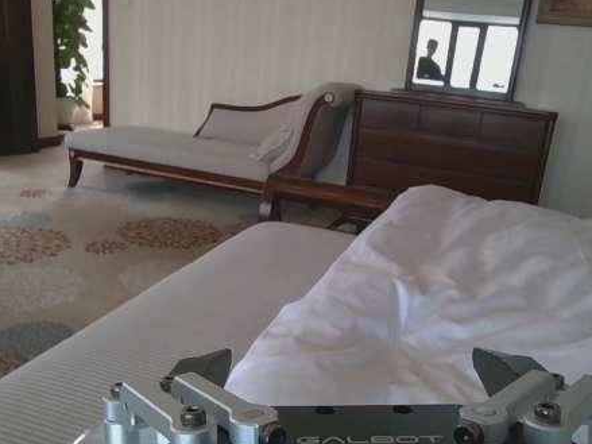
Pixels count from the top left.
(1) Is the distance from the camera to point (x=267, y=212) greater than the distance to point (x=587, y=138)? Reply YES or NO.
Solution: NO.
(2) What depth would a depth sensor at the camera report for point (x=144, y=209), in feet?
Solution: Around 10.9 ft.
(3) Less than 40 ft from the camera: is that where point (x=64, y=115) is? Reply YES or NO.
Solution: YES.
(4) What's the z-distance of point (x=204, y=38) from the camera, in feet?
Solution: 12.6 ft or so.
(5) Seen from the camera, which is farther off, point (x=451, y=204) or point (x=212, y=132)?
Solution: Point (x=212, y=132) is the more distant one.
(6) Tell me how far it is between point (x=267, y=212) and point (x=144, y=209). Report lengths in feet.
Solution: That's roughly 5.4 ft.
